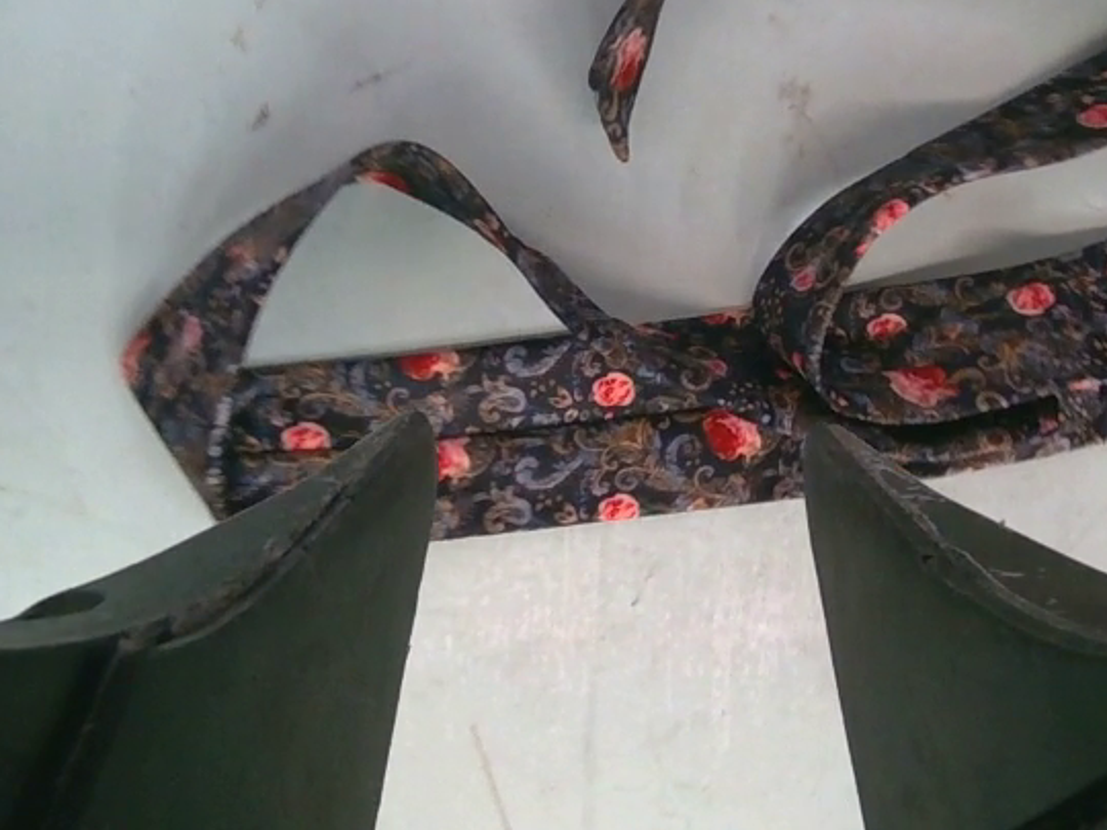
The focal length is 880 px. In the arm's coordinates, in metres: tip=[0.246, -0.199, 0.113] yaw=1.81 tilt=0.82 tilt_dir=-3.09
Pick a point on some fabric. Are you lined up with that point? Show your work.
Fabric: at (616, 421)
Spot straight below the gripper: (541, 373)
Error right in the image ≈ 0.021 m
Error up in the image ≈ -0.013 m
Image right, in the arm's axes = (cos(yaw), sin(yaw)) = (cos(1.81), sin(1.81)) = (-0.237, 0.972)
Image up, in the arm's axes = (-sin(yaw), cos(yaw)) = (-0.972, -0.237)
Move = error right · image right + error up · image up = 0.021 · (-0.237, 0.972) + (-0.013) · (-0.972, -0.237) = (0.008, 0.023) m
New position = tip + move = (0.246, -0.199) + (0.008, 0.023) = (0.254, -0.176) m
Distance to move = √(0.008² + 0.023²) = 0.024 m
Lined up (within 0.02 m)? 0.024 ≥ 0.02, so no
